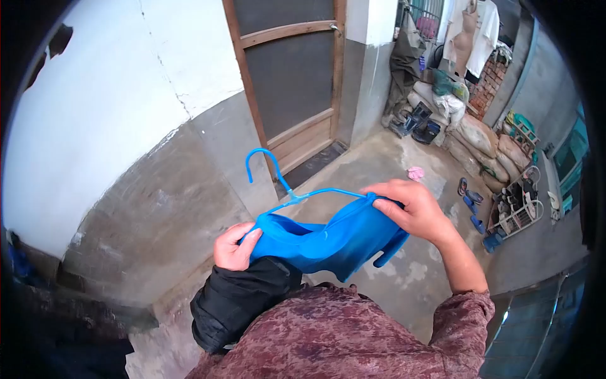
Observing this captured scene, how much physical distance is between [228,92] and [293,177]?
1.075 metres

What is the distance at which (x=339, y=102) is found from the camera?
1.394 metres

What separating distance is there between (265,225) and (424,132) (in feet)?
7.287

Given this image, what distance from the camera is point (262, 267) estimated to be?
355 mm

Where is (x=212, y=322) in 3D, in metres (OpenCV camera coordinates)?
(-0.151, 0.212, 0.262)

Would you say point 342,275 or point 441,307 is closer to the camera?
point 441,307

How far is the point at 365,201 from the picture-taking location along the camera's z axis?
27.9cm

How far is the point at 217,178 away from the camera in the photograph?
0.960 m

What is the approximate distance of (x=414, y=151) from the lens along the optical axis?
177.4cm

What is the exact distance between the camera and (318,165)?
1719mm

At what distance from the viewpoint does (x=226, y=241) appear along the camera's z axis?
0.303 m

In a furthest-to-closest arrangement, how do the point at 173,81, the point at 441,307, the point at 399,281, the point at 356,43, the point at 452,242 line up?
the point at 399,281, the point at 356,43, the point at 173,81, the point at 441,307, the point at 452,242

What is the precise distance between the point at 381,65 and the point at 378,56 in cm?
10.1

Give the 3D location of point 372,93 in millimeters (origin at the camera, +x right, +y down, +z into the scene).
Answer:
(601, -883, 1339)

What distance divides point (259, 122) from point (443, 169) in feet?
6.169

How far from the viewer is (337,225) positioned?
0.312 metres

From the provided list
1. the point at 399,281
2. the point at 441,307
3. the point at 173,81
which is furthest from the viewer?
the point at 399,281

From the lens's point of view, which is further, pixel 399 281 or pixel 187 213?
pixel 399 281

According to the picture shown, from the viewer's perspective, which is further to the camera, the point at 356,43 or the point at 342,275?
the point at 356,43

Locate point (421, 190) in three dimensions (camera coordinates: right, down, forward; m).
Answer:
(0.175, -0.015, 0.240)

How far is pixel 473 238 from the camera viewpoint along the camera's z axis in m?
1.234

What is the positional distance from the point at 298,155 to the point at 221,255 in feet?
4.397

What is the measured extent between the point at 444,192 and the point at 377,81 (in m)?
1.267
